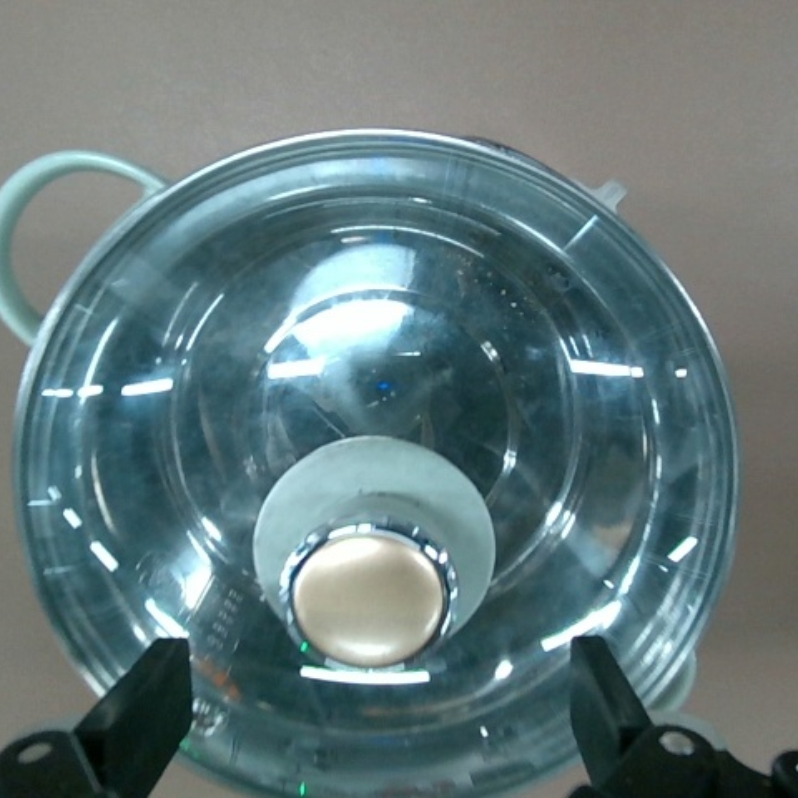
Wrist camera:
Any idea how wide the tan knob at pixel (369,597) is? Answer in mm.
I'd put it at 38 mm.
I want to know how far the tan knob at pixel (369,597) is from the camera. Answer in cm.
Estimated at 16 cm.
